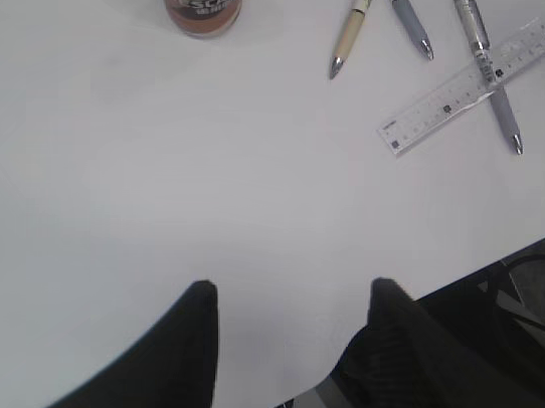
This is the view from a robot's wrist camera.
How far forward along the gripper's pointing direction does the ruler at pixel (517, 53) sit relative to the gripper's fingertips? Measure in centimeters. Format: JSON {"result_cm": 31.9}
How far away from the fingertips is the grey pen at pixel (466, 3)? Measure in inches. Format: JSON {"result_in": 14.2}
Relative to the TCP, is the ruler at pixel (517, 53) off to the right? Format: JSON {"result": true}
